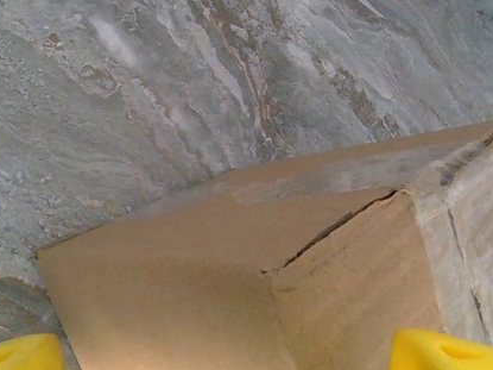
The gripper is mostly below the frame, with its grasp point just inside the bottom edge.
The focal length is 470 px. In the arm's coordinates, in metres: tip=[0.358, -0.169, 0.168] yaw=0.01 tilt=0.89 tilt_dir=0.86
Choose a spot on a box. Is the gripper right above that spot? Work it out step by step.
Box: pixel (232, 314)
Going straight down, the gripper lands at: (9, 306)
Offset right in the image ≈ 0.006 m
Offset up in the image ≈ 0.008 m
Image right, in the arm's axes = (cos(yaw), sin(yaw)) = (cos(0.01), sin(0.01)) = (1.000, 0.010)
Image up, in the arm's axes = (-sin(yaw), cos(yaw)) = (-0.010, 1.000)
Move = offset right * image right + offset up * image up = 0.006 * (1.000, 0.010) + 0.008 * (-0.010, 1.000) = (0.006, 0.008) m
New position = tip + move = (0.358, -0.169) + (0.006, 0.008) = (0.364, -0.161) m
Distance to move = sqrt(0.006^2 + 0.008^2) = 0.010 m
Lined up (within 0.02 m)? 0.010 < 0.02, so yes
